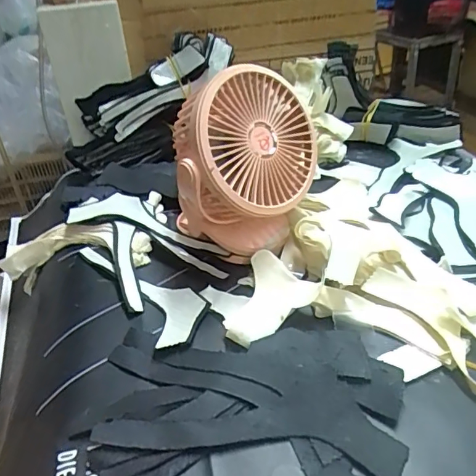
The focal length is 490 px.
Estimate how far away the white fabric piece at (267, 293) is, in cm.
40.0
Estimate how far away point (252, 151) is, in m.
0.388
